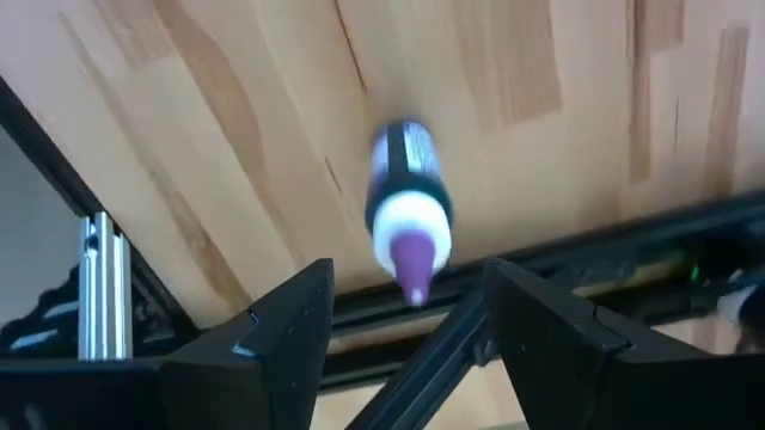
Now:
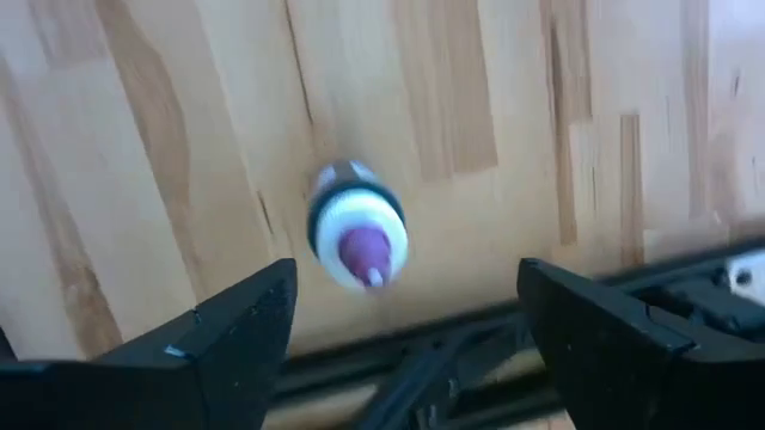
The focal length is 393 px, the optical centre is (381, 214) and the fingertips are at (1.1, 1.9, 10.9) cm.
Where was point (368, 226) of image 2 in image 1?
[416, 233]
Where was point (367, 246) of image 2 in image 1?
[411, 263]
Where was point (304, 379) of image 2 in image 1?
[374, 309]
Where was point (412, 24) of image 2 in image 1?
out of view
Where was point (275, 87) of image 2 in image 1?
[326, 60]
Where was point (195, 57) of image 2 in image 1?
[248, 41]
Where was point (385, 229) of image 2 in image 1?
[431, 235]
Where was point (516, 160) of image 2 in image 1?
[584, 102]
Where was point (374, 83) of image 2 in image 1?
[426, 45]
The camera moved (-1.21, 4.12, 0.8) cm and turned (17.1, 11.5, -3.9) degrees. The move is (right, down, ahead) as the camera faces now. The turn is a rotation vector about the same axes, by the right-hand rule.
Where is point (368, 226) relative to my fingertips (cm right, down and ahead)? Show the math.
Same point in image 1: (416, 233)
Lens distortion: small
With the camera's turn undone = (416, 233) rotated by (-17.1, -11.5, 3.9) degrees = (330, 356)
Disparity in y = 356 - 226 = 130 px
Pixels from centre = 356 - 214 = 142 px
Depth = (focal length * move down - pixels from centre * move ahead) / disparity = (393 * 4.12 - 142 * 0.8) / 130 = (1619.16 - 113.6) / 130 = 1505.56 / 130 = 11.6 cm
Right of the camera = (x - centre x) * depth / focal length = (368 - 381) * 11.6 / 393 = -0.4 cm
Down from the camera = (y - centre y) * depth / focal length = (226 - 214) * 11.6 / 393 = 0.4 cm
Offset = (right, down, depth) - fingertips = (-0.4, 0.4, 11.6) - (1.1, 1.9, 10.9) = (-1.5, -1.5, 0.7) cm
Between the fingers? maybe
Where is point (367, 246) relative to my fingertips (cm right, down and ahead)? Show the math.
Same point in image 1: (411, 263)
Lens distortion: small
With the camera's turn undone = (411, 263) rotated by (-17.1, -11.5, 3.9) degrees = (322, 391)
Disparity in y = 391 - 246 = 145 px
Pixels from centre = 391 - 214 = 177 px
Depth = (focal length * move down - pixels from centre * move ahead) / disparity = (393 * 4.12 - 177 * 0.8) / 145 = (1619.16 - 141.6) / 145 = 1477.56 / 145 = 10.2 cm
Right of the camera = (x - centre x) * depth / focal length = (367 - 381) * 10.2 / 393 = -0.4 cm
Down from the camera = (y - centre y) * depth / focal length = (246 - 214) * 10.2 / 393 = 0.8 cm
Offset = (right, down, depth) - fingertips = (-0.4, 0.8, 10.2) - (1.1, 1.9, 10.9) = (-1.5, -1.1, -0.7) cm
Between the fingers? maybe
